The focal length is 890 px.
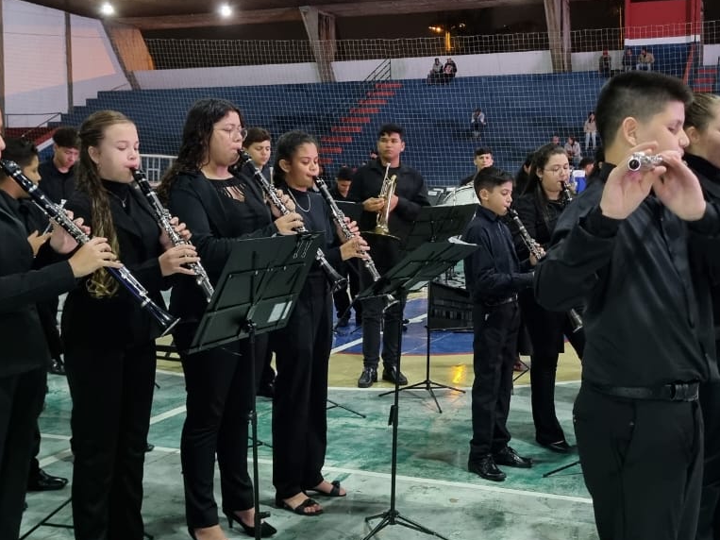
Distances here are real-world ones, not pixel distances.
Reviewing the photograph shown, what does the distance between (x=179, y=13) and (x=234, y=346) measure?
2226 centimetres

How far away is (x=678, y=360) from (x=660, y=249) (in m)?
0.30

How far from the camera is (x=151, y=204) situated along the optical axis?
365 centimetres

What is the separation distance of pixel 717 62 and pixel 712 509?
18503 millimetres

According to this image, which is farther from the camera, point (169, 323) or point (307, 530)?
point (307, 530)

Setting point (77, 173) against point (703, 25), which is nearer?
point (77, 173)

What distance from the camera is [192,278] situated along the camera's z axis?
3893 mm

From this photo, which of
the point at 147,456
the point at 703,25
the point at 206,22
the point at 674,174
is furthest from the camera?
the point at 206,22

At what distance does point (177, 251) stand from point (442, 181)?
56.5ft

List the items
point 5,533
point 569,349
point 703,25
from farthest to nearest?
1. point 703,25
2. point 569,349
3. point 5,533

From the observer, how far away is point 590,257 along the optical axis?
217 cm

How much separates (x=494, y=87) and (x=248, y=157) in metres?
17.8

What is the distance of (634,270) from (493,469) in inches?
116

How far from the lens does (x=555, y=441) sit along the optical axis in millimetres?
5579

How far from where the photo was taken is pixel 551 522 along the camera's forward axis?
4.38m

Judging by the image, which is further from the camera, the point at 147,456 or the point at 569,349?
the point at 569,349

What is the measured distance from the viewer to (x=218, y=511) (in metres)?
4.61

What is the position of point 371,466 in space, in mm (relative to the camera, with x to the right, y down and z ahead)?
(71, 1162, 5306)

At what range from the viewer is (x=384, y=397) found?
682cm

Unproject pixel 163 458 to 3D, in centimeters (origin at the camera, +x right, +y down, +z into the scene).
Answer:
(-119, 114, 552)

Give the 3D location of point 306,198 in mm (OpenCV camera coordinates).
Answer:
(-289, -387, 4815)

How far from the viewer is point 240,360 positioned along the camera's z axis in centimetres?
417

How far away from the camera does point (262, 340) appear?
13.7 feet
